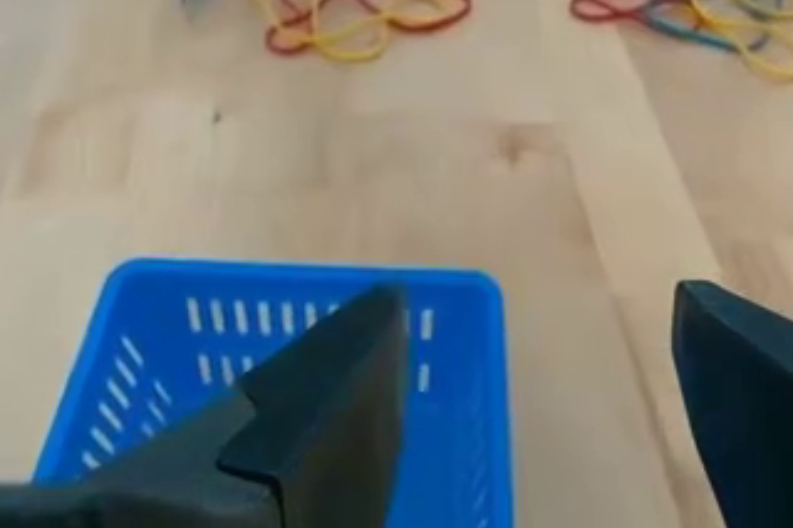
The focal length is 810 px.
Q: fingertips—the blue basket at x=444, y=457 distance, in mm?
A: 158 millimeters
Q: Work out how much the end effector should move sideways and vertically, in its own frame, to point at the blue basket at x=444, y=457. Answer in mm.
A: left 18 millimeters, down 110 millimeters
